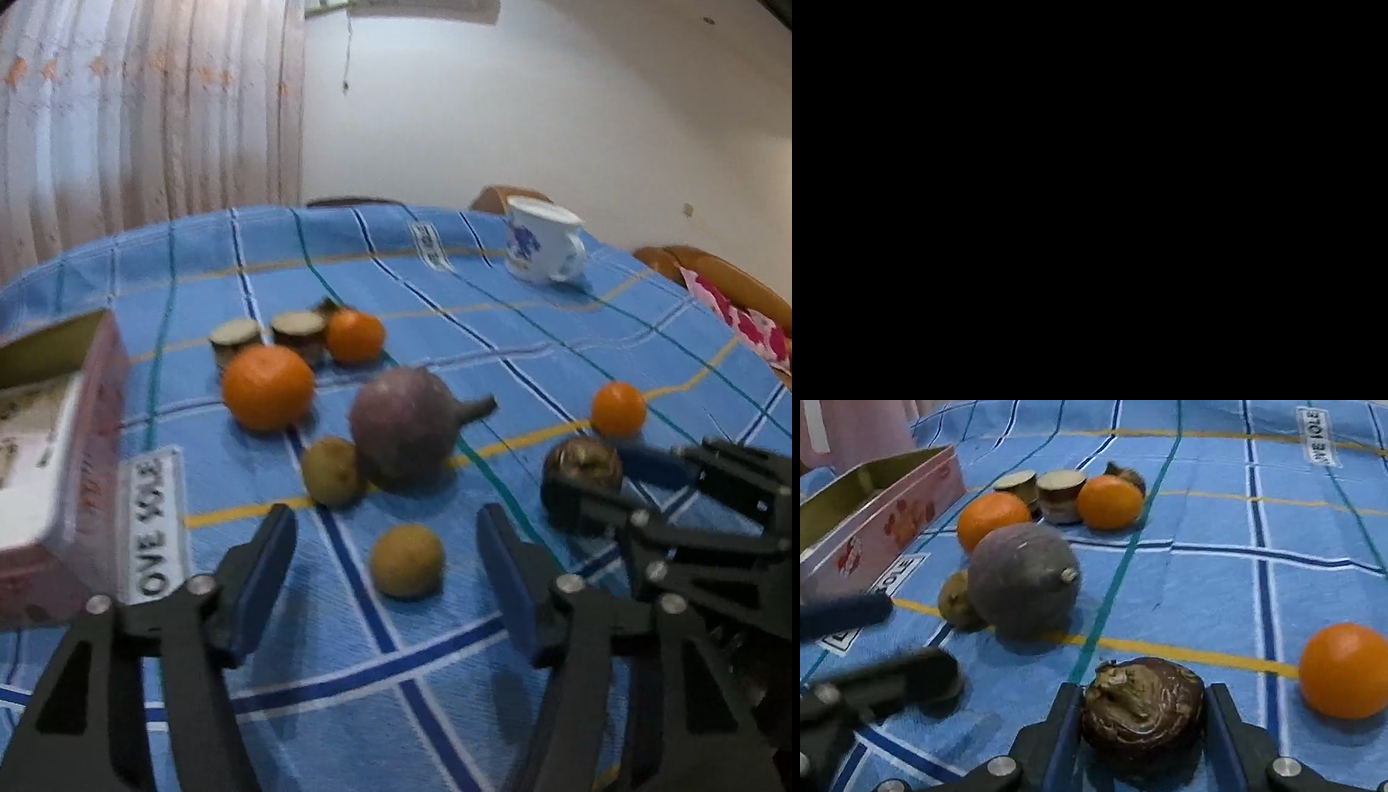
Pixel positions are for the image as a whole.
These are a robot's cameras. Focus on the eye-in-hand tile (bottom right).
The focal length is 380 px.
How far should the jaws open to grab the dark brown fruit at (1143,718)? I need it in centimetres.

About 3.5 centimetres

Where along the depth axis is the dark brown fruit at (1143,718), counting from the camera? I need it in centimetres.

About 10.2 centimetres

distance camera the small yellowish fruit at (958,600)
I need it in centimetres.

About 16.6 centimetres

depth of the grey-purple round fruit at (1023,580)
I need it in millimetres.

About 144 millimetres

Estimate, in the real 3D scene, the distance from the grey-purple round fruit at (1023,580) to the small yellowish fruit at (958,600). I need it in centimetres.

About 4.7 centimetres

